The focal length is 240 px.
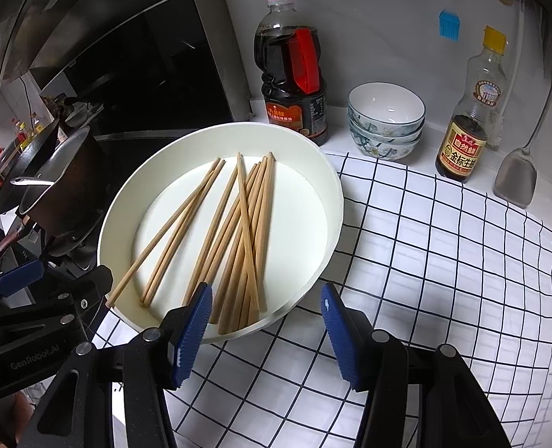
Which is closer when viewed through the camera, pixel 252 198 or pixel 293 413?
pixel 293 413

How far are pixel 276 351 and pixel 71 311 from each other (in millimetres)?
195

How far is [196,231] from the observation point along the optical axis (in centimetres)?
29.3

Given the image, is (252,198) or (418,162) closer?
(252,198)

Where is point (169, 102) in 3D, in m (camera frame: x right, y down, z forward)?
(-0.215, -0.255, 0.417)

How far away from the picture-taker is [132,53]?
1.053 feet

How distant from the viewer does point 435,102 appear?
30.2 cm

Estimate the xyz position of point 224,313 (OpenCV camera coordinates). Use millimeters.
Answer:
(-51, 90, 226)

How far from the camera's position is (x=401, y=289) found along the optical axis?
239 mm

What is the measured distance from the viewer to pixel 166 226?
0.914 feet

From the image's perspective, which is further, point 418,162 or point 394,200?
point 418,162

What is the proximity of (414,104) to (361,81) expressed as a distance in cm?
11.0

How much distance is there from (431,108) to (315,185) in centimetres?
26.6

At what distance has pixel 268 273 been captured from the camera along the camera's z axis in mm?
249

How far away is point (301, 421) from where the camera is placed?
17.5 centimetres

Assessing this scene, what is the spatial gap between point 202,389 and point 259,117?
47.8 cm

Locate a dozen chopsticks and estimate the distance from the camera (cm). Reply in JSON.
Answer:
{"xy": [242, 237], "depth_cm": 27.2}

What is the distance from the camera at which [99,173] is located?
0.302 metres
